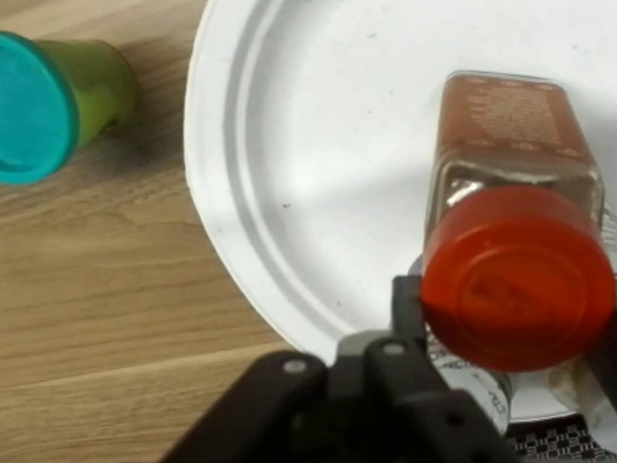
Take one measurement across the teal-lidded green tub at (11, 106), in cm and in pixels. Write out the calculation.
Physical size ≈ 4.9 cm
Edges: (24, 184), (38, 40)
Size in the image = √((38 − 24)² + (184 − 40)²) = 145 px
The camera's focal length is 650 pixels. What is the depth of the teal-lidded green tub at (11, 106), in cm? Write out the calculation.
Depth = focal length × physical size / size in the image = 650 × 4.9 / 145 = 22.0 cm
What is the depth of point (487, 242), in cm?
14.1
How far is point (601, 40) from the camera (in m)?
0.222
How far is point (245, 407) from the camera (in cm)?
10.6
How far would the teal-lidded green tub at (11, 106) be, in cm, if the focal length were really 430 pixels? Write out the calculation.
Depth = focal length × physical size / size in the image = 430 × 4.9 / 145 = 14.5 cm
